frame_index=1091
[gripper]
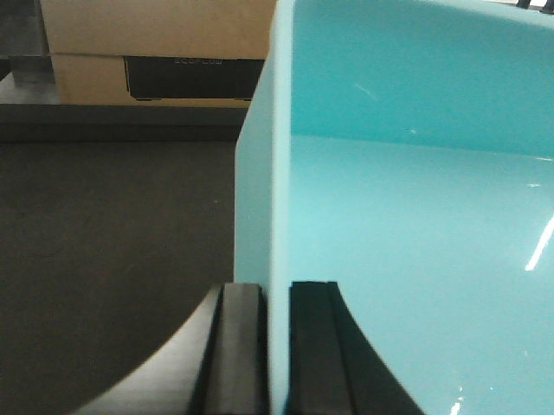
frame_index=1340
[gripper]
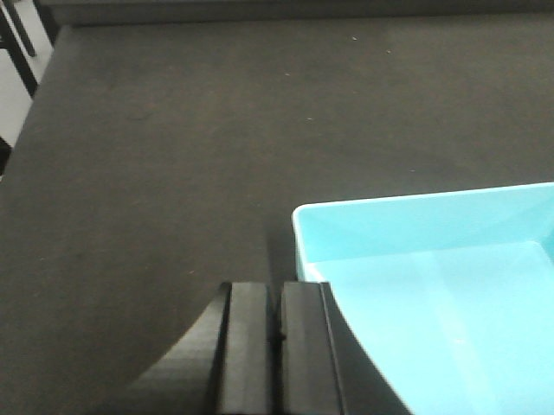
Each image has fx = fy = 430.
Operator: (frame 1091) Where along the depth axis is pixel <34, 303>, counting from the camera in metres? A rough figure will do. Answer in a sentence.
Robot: It's roughly 0.56 m from the lens.
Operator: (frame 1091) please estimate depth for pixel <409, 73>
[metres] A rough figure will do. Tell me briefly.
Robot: Looks like 0.19 m.
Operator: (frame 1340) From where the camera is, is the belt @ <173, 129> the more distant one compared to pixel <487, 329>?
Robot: Yes
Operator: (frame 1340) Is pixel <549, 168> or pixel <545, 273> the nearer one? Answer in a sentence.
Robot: Pixel <545, 273> is nearer.
